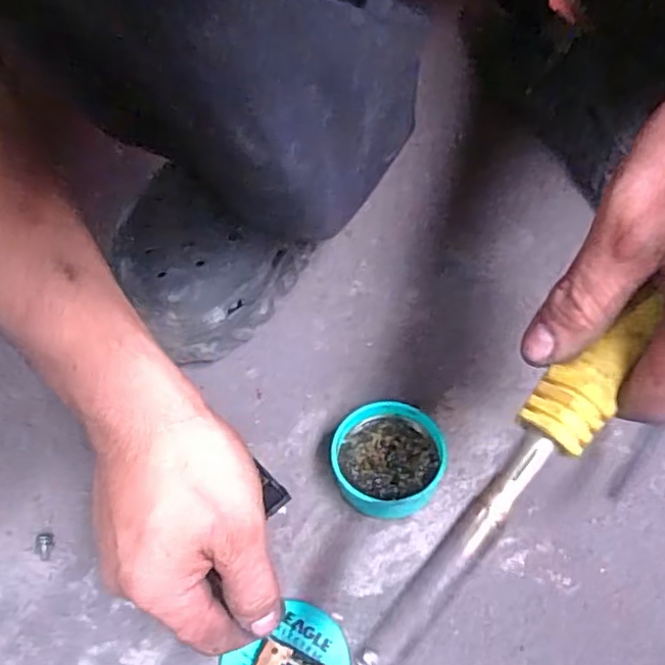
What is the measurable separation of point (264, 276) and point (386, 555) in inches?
7.16

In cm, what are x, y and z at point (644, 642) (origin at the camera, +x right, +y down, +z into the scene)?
(15.9, 15.7, 29.8)

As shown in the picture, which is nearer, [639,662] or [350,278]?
[639,662]

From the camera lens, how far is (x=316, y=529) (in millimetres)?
344

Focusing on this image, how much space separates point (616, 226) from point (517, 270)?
0.234 metres

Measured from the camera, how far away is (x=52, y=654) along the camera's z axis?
315 millimetres

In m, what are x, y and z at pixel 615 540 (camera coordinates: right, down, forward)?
(0.154, 0.113, 0.328)

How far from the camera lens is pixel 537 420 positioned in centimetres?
22.8

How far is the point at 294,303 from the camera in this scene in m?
0.434

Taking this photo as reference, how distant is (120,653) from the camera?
12.34 inches

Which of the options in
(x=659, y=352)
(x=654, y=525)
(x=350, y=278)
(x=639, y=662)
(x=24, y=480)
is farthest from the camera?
(x=350, y=278)

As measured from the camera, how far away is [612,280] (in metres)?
0.214

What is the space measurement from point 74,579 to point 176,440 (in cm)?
14.1

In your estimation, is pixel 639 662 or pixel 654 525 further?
pixel 654 525

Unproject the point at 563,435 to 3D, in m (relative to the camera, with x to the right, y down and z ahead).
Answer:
(0.083, 0.038, 0.224)

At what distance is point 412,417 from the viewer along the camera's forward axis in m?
0.350

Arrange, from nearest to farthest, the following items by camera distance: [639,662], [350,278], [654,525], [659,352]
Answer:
[659,352], [639,662], [654,525], [350,278]

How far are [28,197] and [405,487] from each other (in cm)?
21.8

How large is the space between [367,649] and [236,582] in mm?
69

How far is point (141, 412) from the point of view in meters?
0.258

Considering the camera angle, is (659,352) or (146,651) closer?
(659,352)

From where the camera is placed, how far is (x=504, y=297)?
42.7cm

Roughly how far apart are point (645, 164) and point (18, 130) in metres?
0.230
